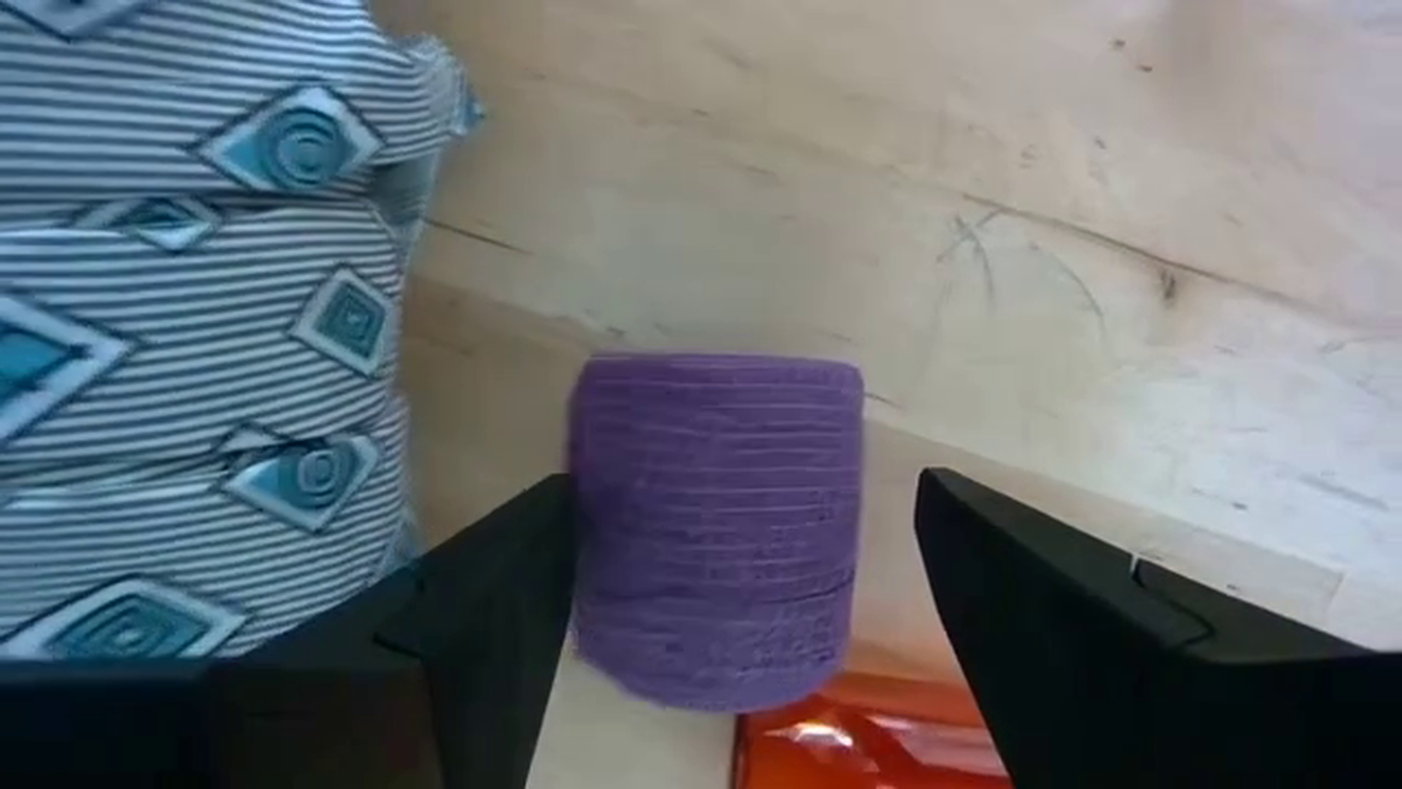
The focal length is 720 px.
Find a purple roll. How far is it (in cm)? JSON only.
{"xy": [713, 437], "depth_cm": 10.5}
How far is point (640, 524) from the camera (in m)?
0.11
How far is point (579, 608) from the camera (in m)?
0.11
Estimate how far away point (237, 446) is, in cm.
9.6
